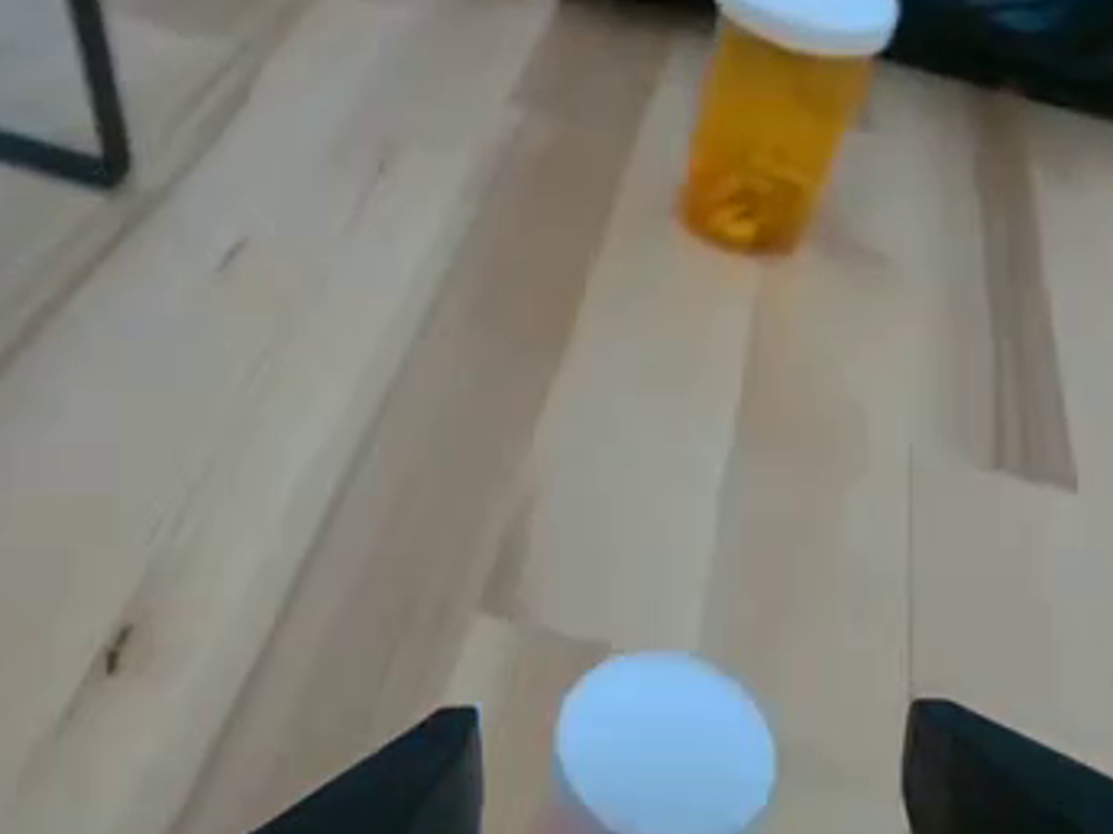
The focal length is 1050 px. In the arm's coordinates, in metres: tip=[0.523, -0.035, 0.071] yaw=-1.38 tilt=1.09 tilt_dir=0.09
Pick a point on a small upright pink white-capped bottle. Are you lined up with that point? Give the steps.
Small upright pink white-capped bottle: pixel (648, 822)
Going straight down, the gripper lands at: (665, 809)
Error right in the picture ≈ -0.001 m
Error up in the picture ≈ -0.002 m
Picture right, in the arm's axes = (cos(yaw), sin(yaw)) = (cos(-1.38), sin(-1.38)) = (0.190, -0.982)
Picture up, in the arm's axes = (-sin(yaw), cos(yaw)) = (0.982, 0.190)
Move = error right × picture right + error up × picture up = -0.001 × (0.190, -0.982) + (-0.002) × (0.982, 0.190) = (-0.002, 0.001) m
New position = tip + move = (0.523, -0.035) + (-0.002, 0.001) = (0.521, -0.034) m
Length of the move = √((-0.002)² + 0.001²) = 0.002 m
Lined up (within 0.02 m)? 0.002 < 0.02, so yes
